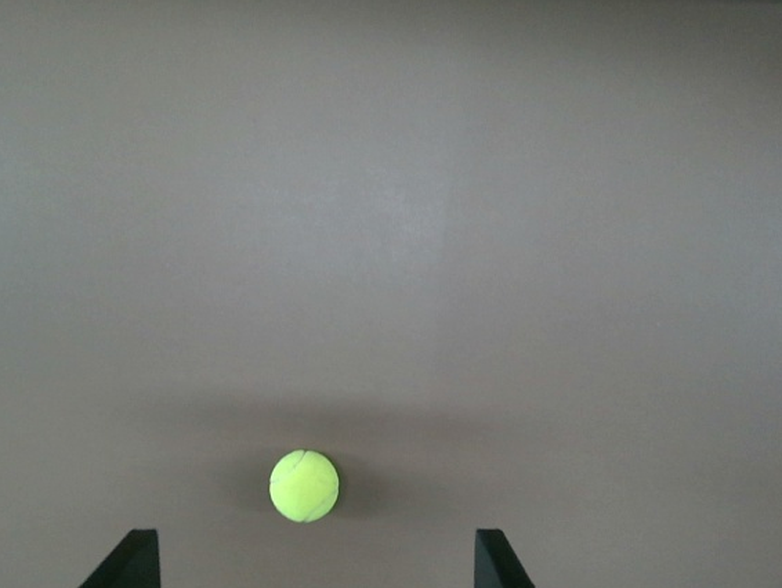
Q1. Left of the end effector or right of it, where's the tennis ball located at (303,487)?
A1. The answer is left.

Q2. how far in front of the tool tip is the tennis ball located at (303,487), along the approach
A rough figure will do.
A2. Looks like 32 centimeters.

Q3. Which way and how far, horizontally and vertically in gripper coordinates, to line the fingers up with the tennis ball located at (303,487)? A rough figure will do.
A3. It's 4 centimeters to the left and 11 centimeters down.

